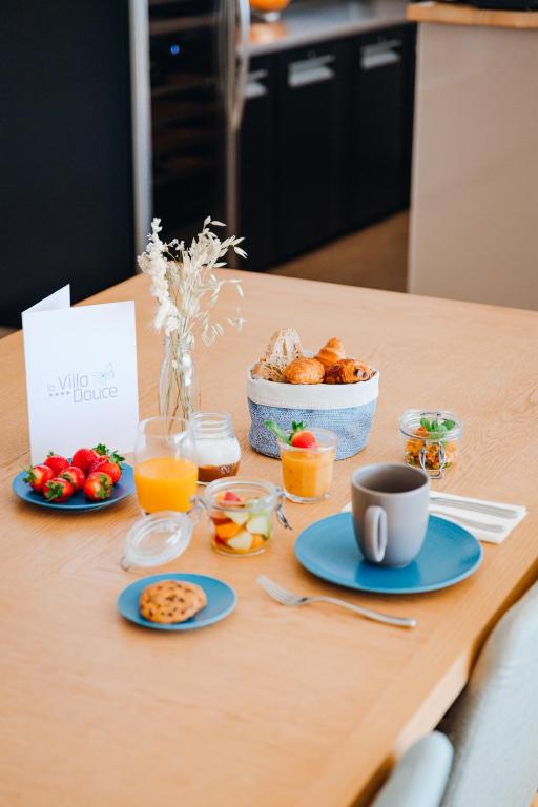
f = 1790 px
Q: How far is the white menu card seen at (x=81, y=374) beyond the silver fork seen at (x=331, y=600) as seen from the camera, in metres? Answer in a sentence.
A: Depth-wise, the white menu card seen at (x=81, y=374) exceeds the silver fork seen at (x=331, y=600) by 0.33 metres.
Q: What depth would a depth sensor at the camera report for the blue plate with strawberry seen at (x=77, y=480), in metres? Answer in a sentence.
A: The camera is separated from the blue plate with strawberry seen at (x=77, y=480) by 2.16 metres.
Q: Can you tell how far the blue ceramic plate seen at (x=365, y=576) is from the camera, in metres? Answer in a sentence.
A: The image puts the blue ceramic plate seen at (x=365, y=576) at a depth of 1.98 metres.
